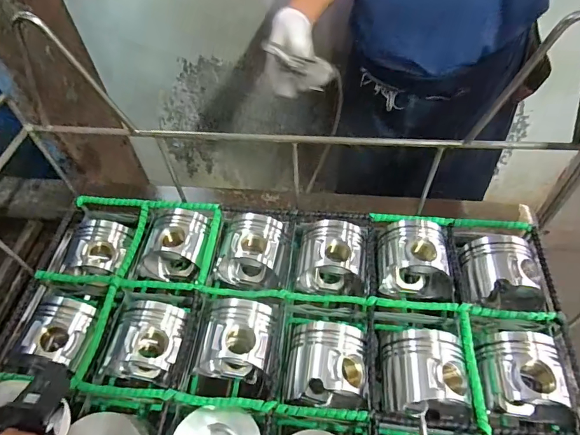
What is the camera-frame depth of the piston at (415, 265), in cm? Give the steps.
Edges: (415, 218), (415, 300)
True span across the view: about 13.4 cm
Apparent span = 300 - 218 = 82 px
Focal length: about 400 px
Depth = focal length * true span / apparent span = 400 * 13.4 / 82 = 65.4 cm
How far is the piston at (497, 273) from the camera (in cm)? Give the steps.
Edges: (462, 273), (542, 274)
True span across the view: about 12.6 cm
Apparent span = sqrt((542 - 462)^2 + (274 - 273)^2) = 80 px
Depth = focal length * true span / apparent span = 400 * 12.6 / 80 = 63.0 cm
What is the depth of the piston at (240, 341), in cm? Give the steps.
Edges: (242, 298), (229, 378)
True span across the view: about 11.9 cm
Apparent span = sqrt((242 - 229)^2 + (378 - 298)^2) = 81 px
Depth = focal length * true span / apparent span = 400 * 11.9 / 81 = 58.8 cm
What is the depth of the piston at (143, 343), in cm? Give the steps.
Edges: (158, 301), (134, 380)
True span across the view: about 12.1 cm
Apparent span = sqrt((158 - 134)^2 + (380 - 301)^2) = 83 px
Depth = focal length * true span / apparent span = 400 * 12.1 / 83 = 58.3 cm
